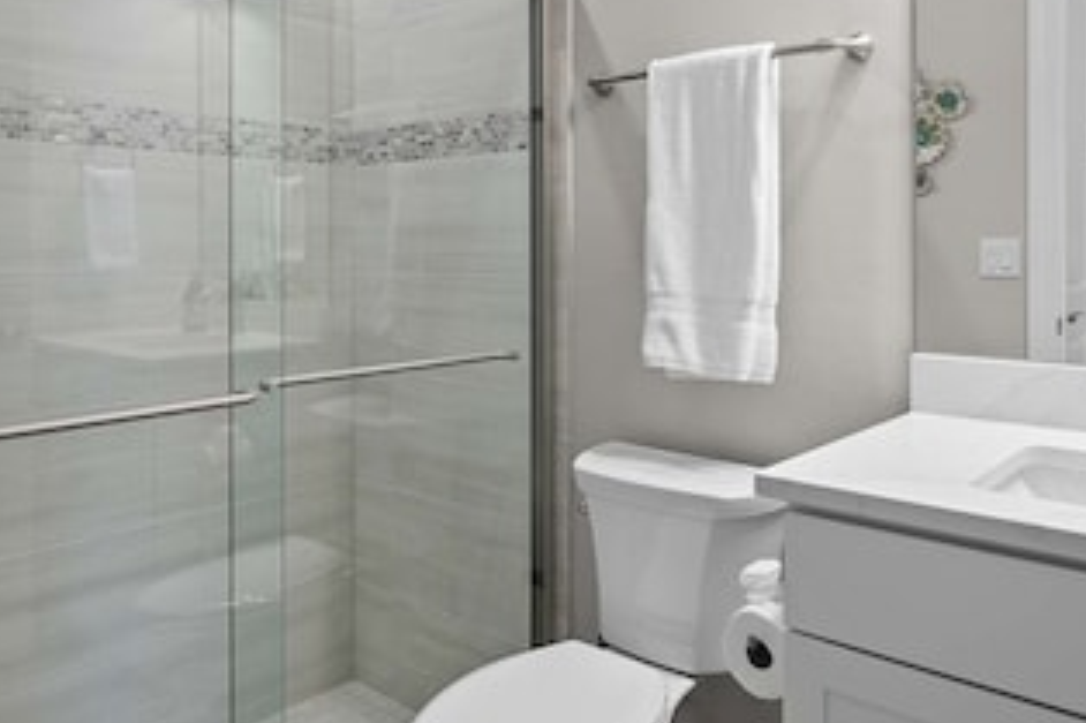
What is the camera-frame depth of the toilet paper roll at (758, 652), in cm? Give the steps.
Edge pixels: (767, 602), (762, 700)
Physical span across the line of sight ≈ 13.4 cm
Span in the image = √((767 - 762)² + (700 - 602)²) = 98 px
Focal length ≈ 940 px
Depth = focal length · physical span / span in the image = 940 · 13.4 / 98 = 128.5 cm
